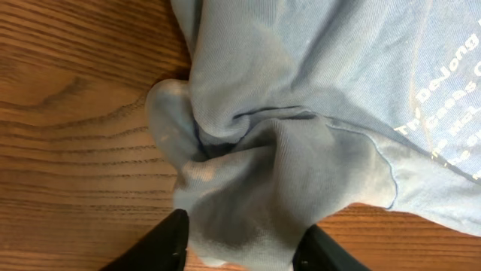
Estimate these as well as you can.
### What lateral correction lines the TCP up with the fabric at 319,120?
Approximately 2 inches right.

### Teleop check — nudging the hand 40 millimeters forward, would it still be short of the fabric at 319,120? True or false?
true

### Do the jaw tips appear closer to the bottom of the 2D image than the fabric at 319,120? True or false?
True.

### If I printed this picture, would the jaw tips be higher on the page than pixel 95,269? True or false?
True.

